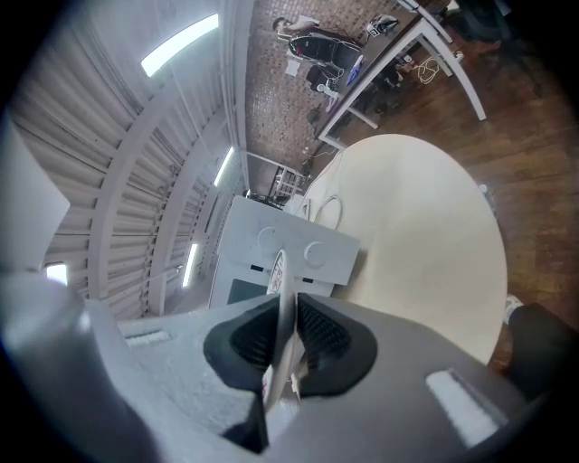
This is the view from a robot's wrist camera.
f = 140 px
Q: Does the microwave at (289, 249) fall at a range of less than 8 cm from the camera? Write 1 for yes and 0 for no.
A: 0
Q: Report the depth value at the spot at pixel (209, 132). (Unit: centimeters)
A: 234.9 cm
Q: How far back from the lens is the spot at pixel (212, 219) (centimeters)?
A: 421.1 cm
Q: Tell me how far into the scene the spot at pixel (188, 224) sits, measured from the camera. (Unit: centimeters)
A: 324.5 cm
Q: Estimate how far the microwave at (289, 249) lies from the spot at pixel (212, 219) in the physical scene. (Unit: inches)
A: 190.6 in
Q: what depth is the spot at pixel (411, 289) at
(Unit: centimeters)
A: 14.4 cm
